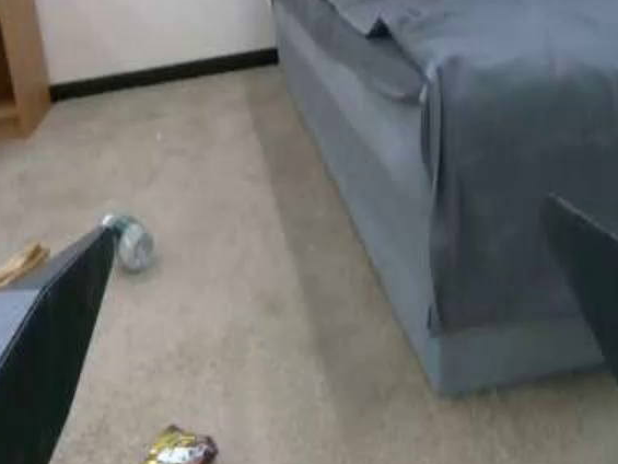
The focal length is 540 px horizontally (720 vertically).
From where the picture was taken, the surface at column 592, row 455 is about 57 cm away.
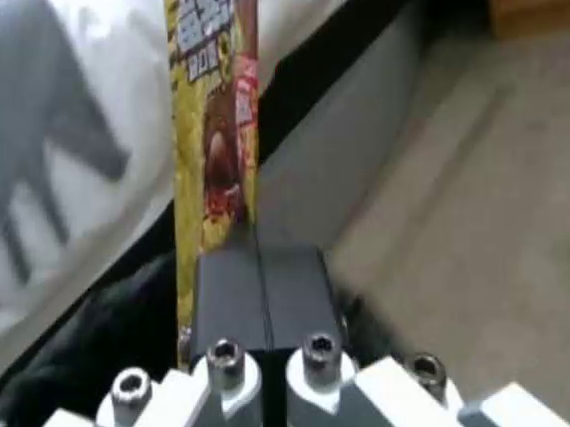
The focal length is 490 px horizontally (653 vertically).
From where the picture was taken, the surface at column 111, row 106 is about 59 cm away.
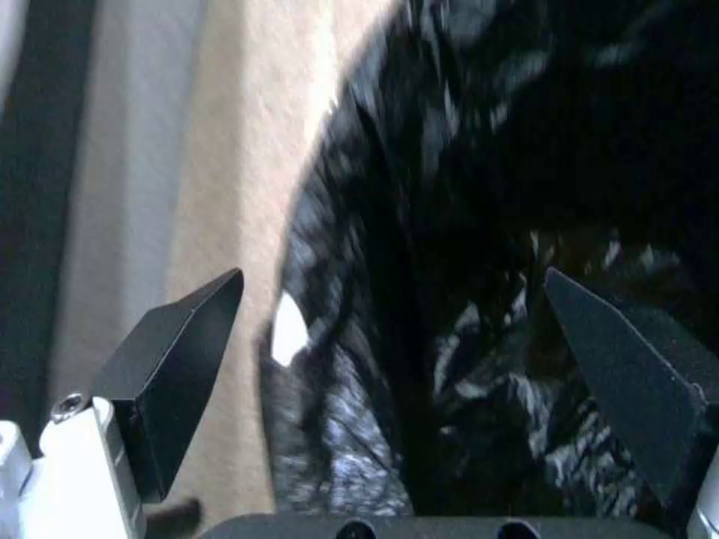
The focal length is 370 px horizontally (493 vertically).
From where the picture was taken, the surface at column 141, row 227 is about 44 cm away.
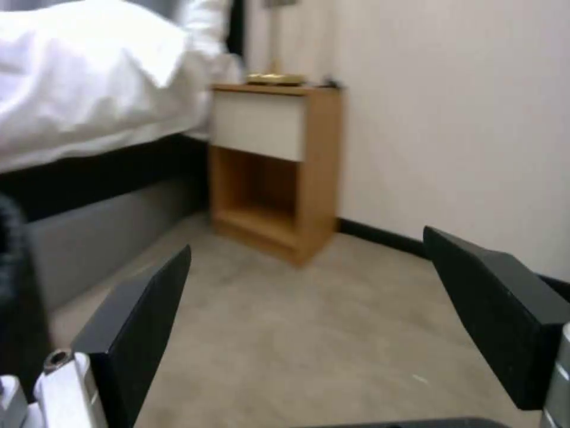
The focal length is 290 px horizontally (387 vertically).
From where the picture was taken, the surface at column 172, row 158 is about 106 cm away.
